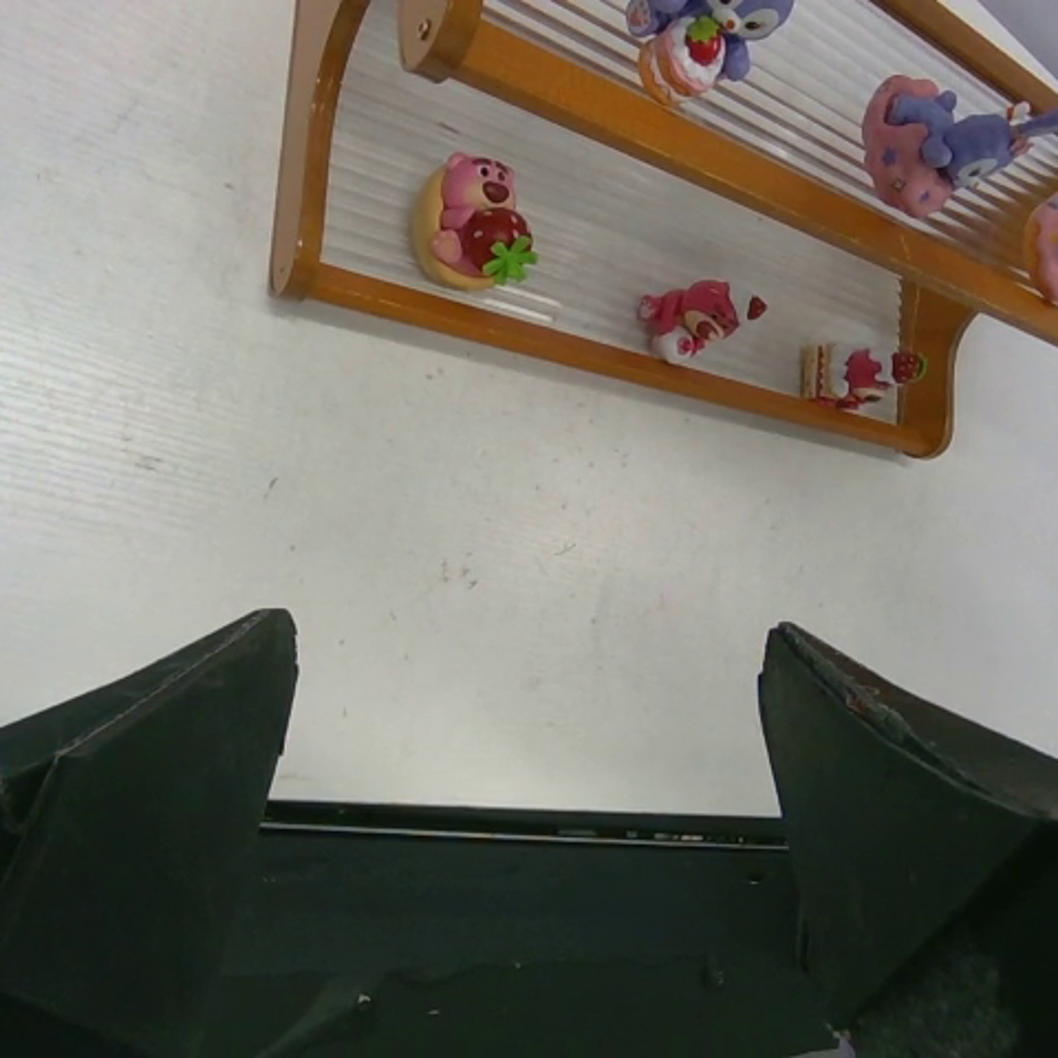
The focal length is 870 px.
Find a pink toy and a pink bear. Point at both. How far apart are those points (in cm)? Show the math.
Pink toy: pixel (918, 188), depth ≈ 37.7 cm
Pink bear: pixel (477, 181), depth ≈ 39.8 cm
Difference in the image plane ≈ 19.5 cm
Depth difference = 39.8 - 37.7 = 2.1 cm
Straight-line distance = √(difference in the image plane² + depth difference²) = √(19.5² + 2.1²) = 19.6 cm
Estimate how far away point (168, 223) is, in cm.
36.9
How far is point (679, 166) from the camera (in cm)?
32.5
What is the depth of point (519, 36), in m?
0.283
